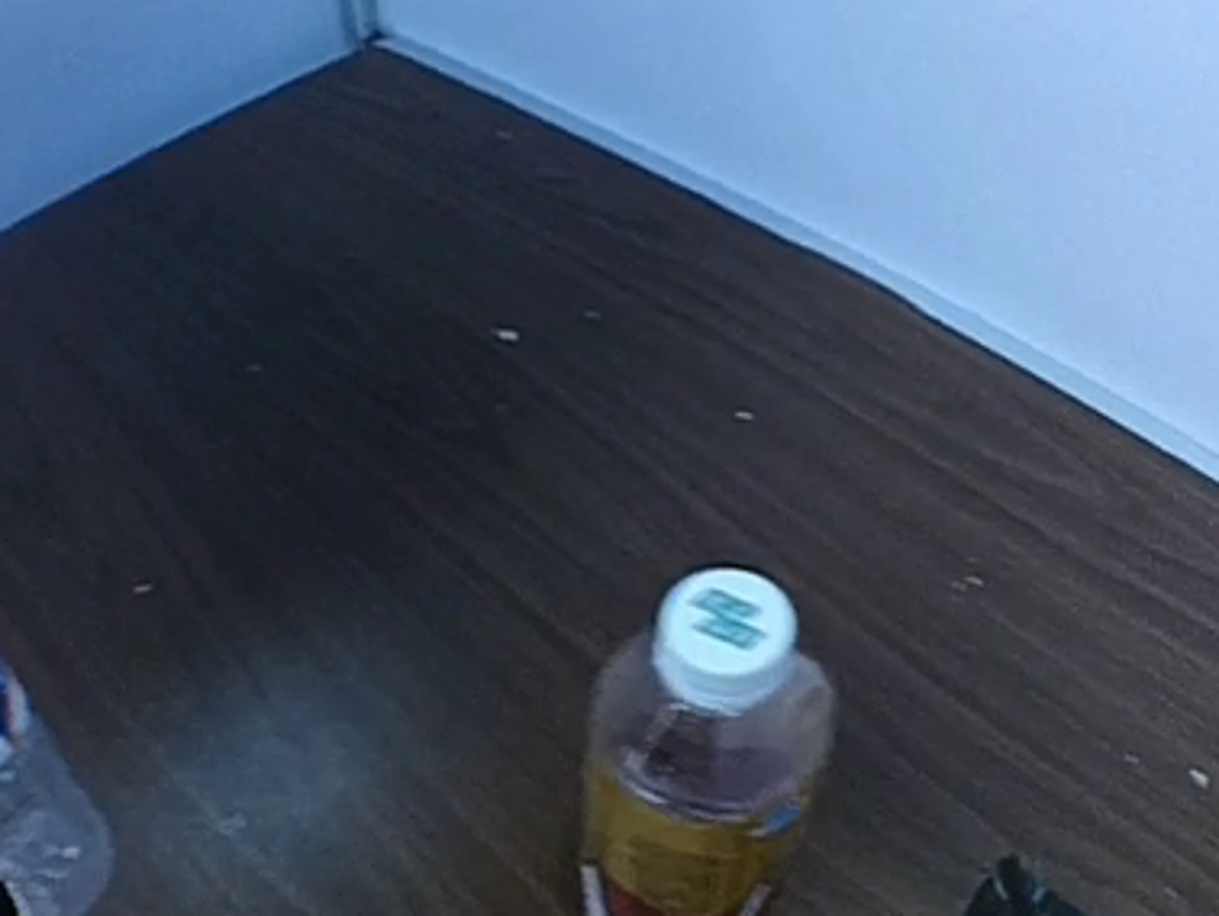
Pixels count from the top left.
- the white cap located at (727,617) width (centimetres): 3.2
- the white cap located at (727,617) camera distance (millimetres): 240
